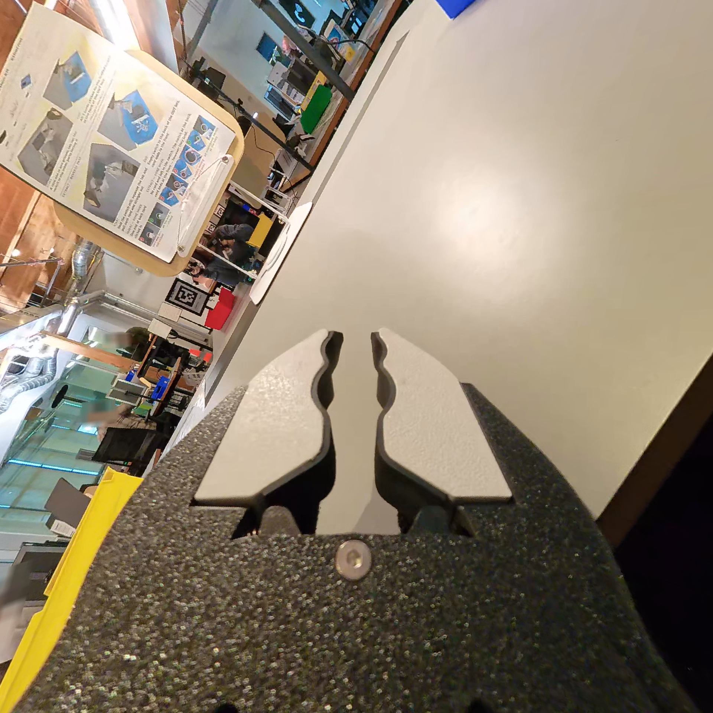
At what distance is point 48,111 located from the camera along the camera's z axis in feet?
1.750

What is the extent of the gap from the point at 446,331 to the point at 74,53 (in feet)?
2.696

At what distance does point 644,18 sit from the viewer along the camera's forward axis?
0.488ft

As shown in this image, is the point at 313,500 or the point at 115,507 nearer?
the point at 313,500

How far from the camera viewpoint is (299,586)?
46 mm

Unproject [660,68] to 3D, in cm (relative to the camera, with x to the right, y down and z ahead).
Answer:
(13.3, -12.6, 13.1)

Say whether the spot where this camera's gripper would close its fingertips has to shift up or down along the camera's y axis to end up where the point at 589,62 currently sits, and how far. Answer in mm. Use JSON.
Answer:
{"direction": "up", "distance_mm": 153}

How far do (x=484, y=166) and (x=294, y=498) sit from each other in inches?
9.15

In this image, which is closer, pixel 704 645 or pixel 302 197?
pixel 704 645

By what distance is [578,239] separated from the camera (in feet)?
0.424

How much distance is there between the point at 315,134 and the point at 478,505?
239.3 cm

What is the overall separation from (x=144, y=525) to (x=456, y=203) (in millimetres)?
235

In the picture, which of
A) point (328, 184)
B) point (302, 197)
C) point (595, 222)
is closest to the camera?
point (595, 222)

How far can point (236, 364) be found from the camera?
0.535 m

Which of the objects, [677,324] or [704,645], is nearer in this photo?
[704,645]

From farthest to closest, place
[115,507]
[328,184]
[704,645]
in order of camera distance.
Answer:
[328,184]
[115,507]
[704,645]

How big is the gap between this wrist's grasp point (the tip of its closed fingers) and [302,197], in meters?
0.668

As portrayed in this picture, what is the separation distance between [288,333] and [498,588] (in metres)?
0.359

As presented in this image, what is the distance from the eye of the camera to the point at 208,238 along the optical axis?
86.81 inches

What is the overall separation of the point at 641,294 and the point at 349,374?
16.8 cm

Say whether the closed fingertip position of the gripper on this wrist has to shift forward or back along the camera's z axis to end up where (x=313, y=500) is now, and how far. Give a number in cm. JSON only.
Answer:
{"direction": "back", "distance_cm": 7.1}

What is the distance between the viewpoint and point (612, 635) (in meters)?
0.045

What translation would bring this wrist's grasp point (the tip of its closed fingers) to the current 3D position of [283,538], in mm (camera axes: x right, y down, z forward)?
(-12, 42, -91)

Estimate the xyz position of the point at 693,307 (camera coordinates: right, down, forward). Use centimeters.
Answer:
(10.3, -1.5, 9.1)

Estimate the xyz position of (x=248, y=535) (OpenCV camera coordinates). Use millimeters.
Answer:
(-22, 37, 62)

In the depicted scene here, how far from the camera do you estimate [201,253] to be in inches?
87.87

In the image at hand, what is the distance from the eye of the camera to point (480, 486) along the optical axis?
65mm
